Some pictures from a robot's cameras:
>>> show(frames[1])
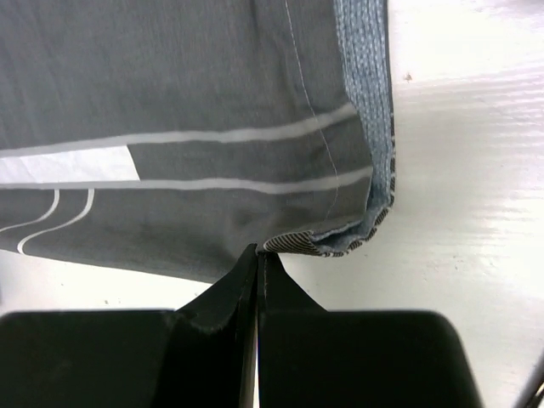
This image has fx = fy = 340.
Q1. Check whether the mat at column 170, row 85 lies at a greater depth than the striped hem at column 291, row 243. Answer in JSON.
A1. {"estimate": true}

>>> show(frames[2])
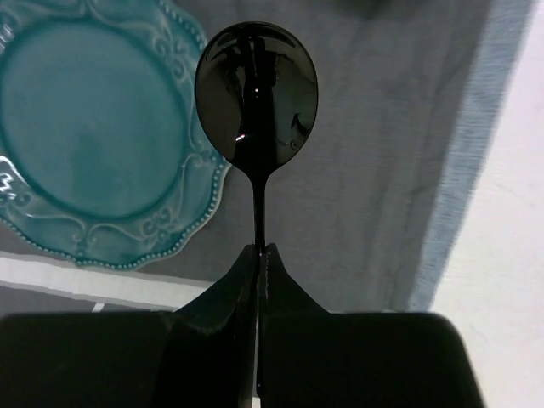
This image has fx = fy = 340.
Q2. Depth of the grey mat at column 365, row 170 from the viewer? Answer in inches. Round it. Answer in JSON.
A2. {"estimate_in": 9}

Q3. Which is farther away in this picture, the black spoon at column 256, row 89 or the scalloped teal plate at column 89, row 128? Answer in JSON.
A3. {"estimate": "scalloped teal plate"}

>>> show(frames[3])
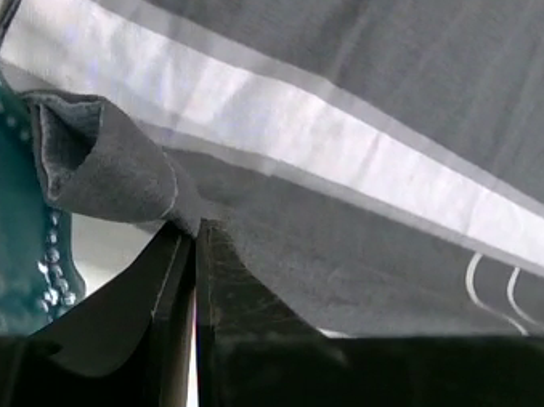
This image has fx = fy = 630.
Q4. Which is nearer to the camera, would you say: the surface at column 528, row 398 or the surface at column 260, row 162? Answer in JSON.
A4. {"estimate": "surface at column 528, row 398"}

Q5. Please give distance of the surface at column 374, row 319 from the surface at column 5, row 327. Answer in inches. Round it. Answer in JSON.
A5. {"estimate_in": 6}

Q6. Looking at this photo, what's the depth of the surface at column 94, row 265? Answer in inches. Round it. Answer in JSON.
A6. {"estimate_in": 7}

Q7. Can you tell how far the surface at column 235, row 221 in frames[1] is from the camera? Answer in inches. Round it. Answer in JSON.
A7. {"estimate_in": 8}

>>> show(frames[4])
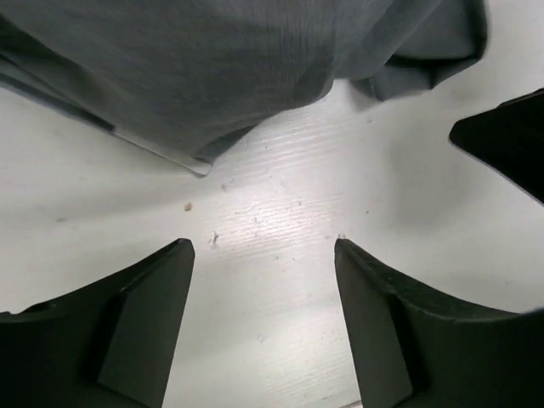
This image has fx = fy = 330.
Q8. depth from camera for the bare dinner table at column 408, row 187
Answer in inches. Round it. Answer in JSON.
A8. {"estimate_in": 9}

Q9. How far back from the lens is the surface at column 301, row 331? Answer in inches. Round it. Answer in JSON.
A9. {"estimate_in": 10}

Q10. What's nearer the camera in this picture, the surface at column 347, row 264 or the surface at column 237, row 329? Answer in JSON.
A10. {"estimate": "surface at column 347, row 264"}

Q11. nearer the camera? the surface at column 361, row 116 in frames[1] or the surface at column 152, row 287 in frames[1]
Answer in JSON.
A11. {"estimate": "surface at column 361, row 116 in frames[1]"}

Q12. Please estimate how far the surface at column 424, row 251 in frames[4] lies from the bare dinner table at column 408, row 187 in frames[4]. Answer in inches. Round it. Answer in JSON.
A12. {"estimate_in": 2}

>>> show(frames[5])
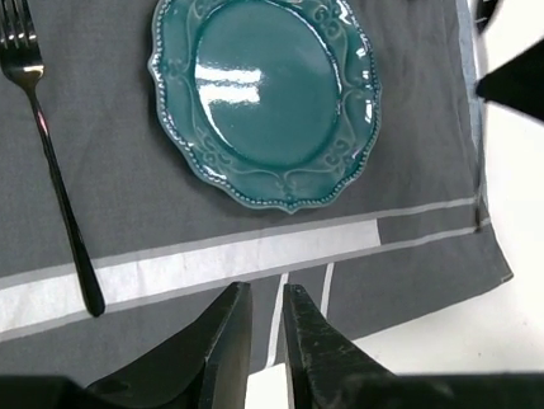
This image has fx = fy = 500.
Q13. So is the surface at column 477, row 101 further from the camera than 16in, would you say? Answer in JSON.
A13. {"estimate": true}

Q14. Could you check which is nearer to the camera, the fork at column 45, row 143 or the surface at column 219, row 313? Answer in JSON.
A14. {"estimate": "surface at column 219, row 313"}

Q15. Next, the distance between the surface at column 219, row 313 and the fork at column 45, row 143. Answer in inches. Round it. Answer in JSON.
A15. {"estimate_in": 10}

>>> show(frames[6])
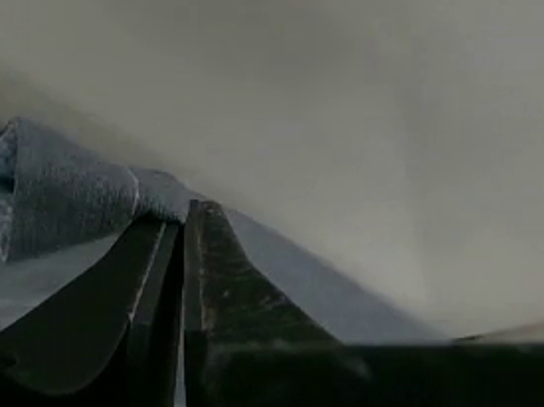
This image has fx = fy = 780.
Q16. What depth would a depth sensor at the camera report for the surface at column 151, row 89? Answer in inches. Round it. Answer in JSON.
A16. {"estimate_in": 23}

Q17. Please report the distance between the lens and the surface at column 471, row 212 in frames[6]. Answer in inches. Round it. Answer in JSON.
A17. {"estimate_in": 29}

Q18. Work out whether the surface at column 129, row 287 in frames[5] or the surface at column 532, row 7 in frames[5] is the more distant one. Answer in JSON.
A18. {"estimate": "surface at column 532, row 7 in frames[5]"}

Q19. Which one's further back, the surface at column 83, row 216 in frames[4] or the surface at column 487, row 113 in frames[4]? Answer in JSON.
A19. {"estimate": "surface at column 83, row 216 in frames[4]"}

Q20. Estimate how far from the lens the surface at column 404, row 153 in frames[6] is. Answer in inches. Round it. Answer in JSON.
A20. {"estimate_in": 25}

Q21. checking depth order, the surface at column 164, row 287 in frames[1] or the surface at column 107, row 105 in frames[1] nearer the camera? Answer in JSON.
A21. {"estimate": "surface at column 107, row 105 in frames[1]"}

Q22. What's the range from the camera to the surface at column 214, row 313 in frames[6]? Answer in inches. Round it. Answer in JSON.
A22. {"estimate_in": 4}

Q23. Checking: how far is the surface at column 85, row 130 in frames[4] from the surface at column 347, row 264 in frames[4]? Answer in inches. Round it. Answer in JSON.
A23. {"estimate_in": 6}

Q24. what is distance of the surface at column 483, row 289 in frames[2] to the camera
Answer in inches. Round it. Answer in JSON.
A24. {"estimate_in": 11}

